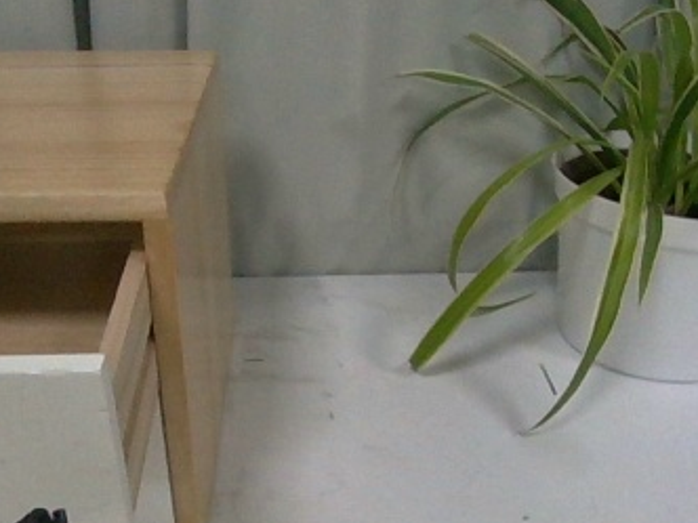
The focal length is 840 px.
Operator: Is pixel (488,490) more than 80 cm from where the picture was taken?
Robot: No
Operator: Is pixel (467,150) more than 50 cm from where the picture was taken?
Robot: Yes
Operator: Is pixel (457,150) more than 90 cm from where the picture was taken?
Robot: No
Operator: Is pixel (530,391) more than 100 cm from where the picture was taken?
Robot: No
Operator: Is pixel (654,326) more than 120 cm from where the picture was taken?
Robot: No
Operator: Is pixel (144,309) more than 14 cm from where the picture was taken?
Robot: Yes
